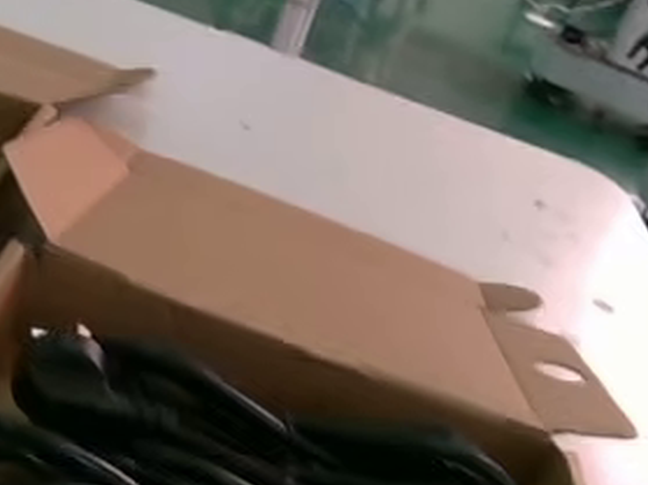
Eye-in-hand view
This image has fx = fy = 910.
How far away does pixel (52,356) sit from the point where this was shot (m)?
Its depth is about 0.321 m.
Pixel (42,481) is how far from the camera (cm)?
I'd say 29.0 cm.
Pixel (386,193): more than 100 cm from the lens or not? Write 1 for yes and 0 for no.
0
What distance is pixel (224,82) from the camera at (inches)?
That's 29.5 in.
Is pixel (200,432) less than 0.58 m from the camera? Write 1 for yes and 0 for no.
1
